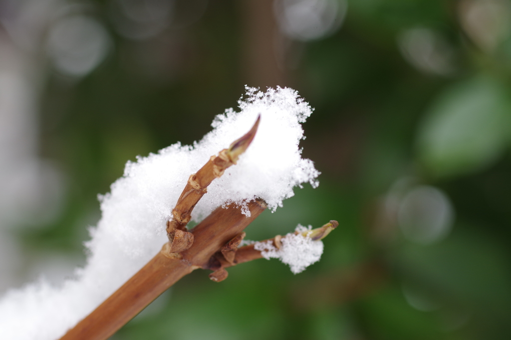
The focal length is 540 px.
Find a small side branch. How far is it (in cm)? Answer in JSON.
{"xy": [254, 254], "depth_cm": 8.5}
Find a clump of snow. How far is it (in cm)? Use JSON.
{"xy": [293, 250], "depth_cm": 8.6}
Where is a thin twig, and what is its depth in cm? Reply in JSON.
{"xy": [201, 189], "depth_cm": 7.4}
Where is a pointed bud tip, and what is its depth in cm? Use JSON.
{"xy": [242, 142], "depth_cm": 6.7}
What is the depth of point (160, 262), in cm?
8.7
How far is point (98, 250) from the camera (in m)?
0.10
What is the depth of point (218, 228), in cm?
8.1
